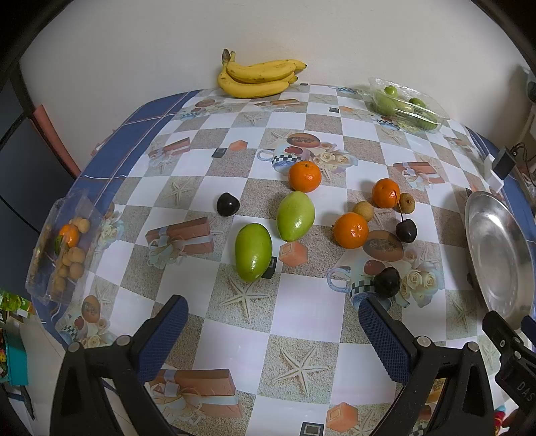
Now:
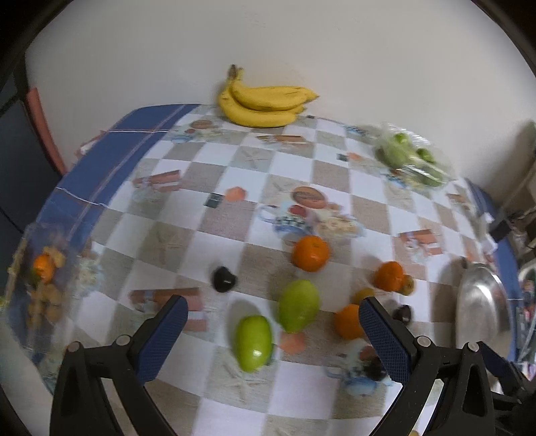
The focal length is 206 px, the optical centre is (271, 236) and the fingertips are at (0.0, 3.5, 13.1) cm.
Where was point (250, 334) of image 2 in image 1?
[247, 237]
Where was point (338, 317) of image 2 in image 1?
[336, 225]
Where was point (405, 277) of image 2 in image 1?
[403, 194]
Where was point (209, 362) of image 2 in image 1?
[213, 280]
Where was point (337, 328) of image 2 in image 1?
[337, 237]
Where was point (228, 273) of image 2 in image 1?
[230, 196]
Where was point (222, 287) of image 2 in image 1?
[226, 211]
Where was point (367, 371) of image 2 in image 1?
[376, 287]
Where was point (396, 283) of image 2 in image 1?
[393, 198]
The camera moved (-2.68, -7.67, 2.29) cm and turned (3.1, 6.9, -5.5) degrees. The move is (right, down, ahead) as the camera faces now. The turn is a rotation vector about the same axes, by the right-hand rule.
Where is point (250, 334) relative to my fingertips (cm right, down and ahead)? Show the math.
Match in image 1: (247, 237)
Lens distortion: too large to triangulate
Depth ≈ 16.4 cm
Right of the camera ≈ -1.8 cm
Down from the camera ≈ 8.5 cm
From the fingertips = (right, down, depth) - fingertips = (-1.8, 8.5, 16.4) - (0.0, 3.5, 13.1) = (-1.8, 5.0, 3.3) cm
Between the fingers? no
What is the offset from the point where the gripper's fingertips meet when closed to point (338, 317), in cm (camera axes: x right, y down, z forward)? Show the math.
Match in image 1: (336, 225)
Lens distortion: too large to triangulate
Depth ≈ 18.8 cm
Right of the camera ≈ 6.7 cm
Down from the camera ≈ 8.1 cm
From the fingertips = (right, down, depth) - fingertips = (6.7, 8.1, 18.8) - (0.0, 3.5, 13.1) = (6.7, 4.6, 5.7) cm
Between the fingers? no
